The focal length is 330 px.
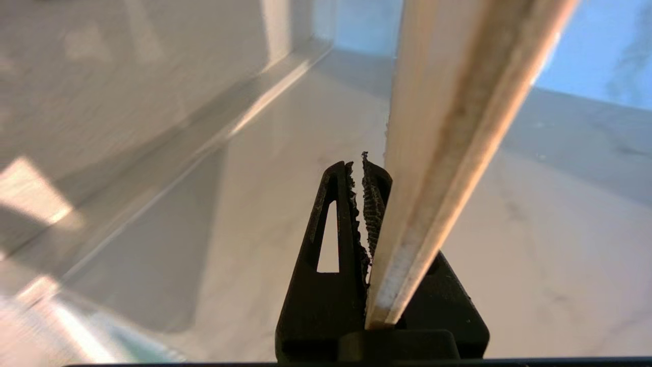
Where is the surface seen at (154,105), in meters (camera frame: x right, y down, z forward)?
(-0.187, -0.088, 0.358)

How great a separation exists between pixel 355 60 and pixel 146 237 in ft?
1.652

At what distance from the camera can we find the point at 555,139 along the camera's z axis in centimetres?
47.1

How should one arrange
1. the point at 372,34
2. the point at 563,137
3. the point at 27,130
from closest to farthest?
the point at 27,130 < the point at 563,137 < the point at 372,34

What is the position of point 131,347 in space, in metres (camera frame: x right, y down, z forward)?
(-0.158, 0.132, 0.268)

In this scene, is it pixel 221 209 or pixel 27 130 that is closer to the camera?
pixel 27 130

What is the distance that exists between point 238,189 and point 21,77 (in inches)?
7.71

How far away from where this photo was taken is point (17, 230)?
0.269 meters

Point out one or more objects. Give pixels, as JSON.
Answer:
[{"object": "board", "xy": [448, 153]}]

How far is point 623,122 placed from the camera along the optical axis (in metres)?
0.513

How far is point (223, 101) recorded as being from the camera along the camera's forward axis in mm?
465

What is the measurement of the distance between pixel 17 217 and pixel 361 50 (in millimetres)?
600

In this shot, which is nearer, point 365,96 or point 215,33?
point 215,33

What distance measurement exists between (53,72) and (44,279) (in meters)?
0.163

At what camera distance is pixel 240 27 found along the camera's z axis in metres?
0.455

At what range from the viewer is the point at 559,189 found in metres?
0.400

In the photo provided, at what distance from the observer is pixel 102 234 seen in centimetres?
29.5

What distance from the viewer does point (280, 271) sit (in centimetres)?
29.3
